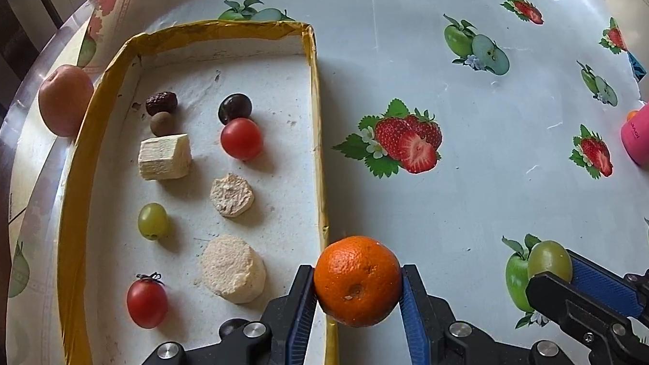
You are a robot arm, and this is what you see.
Which direction, right or left in the image, do you nudge the cherry tomatoes to move it nearer the mandarin orange at (357, 279)?
Right
If they were exactly equal in size, which would fill more of the frame: the mandarin orange at (357, 279) or the cherry tomatoes?
The mandarin orange
Sweeping your eyes across this photo in one direction, from which side, right or left, should you start so that the cherry tomatoes is seen before the mandarin orange at (357, 279)?
Left
If a ripple spread out evenly in all directions from the camera, which object would it pass second, the mandarin orange at (357, 279) or the cherry tomatoes?
The cherry tomatoes
